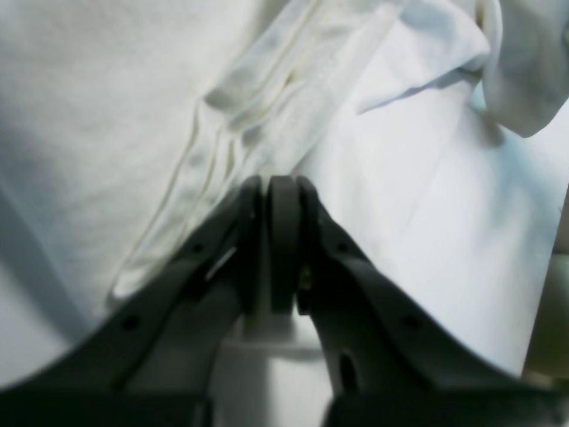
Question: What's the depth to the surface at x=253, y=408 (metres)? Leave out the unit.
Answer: 0.108

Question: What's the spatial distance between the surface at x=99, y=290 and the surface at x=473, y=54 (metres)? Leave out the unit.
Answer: 0.264

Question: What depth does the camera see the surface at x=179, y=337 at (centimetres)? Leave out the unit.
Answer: 6.3

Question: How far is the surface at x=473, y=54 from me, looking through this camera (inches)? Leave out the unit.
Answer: 8.9

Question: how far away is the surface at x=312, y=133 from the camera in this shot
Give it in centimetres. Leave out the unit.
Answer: 13.5

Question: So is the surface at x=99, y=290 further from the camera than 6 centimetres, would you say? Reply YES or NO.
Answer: YES

